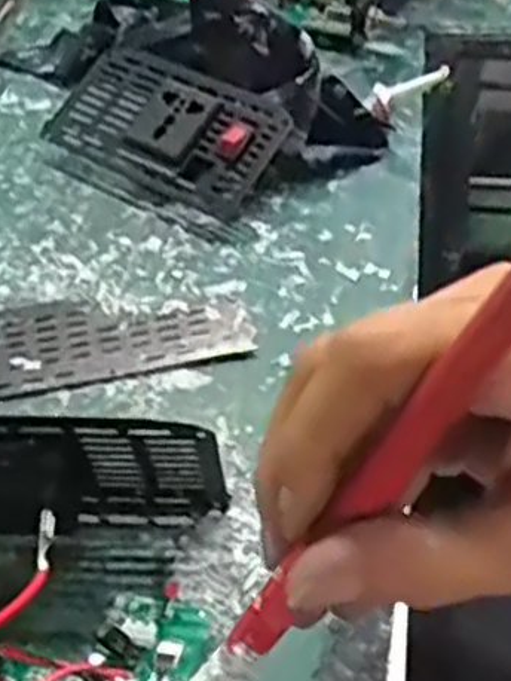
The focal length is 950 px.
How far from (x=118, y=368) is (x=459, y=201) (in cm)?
39.5

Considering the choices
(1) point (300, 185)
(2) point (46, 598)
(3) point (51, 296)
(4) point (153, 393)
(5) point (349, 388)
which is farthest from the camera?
(1) point (300, 185)

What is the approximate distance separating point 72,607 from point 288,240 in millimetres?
223

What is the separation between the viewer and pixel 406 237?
0.487 meters

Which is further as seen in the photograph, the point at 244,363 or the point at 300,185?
the point at 300,185

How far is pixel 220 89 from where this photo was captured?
514 mm

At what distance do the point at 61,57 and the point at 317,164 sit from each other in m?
0.191

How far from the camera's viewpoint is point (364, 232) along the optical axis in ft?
1.600

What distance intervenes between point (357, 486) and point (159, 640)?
0.150 metres

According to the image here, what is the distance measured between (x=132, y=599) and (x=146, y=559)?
0.020m

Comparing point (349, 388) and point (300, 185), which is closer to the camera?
point (349, 388)

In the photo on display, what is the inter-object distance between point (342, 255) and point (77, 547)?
7.95 inches

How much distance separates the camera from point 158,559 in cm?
35.1

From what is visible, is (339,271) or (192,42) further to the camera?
(192,42)

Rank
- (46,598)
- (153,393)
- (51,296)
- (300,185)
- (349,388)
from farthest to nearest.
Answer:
(300,185), (51,296), (153,393), (46,598), (349,388)

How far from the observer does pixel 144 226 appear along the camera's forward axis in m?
0.496

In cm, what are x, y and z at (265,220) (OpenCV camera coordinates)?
(0.5, -6.1, 49.6)

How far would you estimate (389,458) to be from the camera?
19.8cm

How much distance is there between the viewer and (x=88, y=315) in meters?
0.443

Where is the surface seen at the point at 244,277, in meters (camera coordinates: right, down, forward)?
(-0.005, -0.030, 0.466)

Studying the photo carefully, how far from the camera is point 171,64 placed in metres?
0.533

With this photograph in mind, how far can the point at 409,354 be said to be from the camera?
190 millimetres

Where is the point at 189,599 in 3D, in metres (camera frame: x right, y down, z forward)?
(-0.024, 0.093, 0.336)
